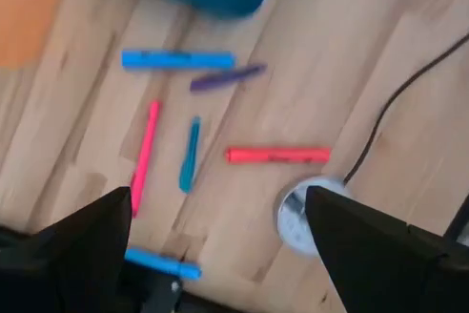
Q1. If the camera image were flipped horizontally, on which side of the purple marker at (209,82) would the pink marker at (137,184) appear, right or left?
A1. right

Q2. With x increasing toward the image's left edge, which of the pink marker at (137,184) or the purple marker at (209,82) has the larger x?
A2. the pink marker

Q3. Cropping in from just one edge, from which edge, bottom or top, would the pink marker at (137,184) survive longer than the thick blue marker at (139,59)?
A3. top

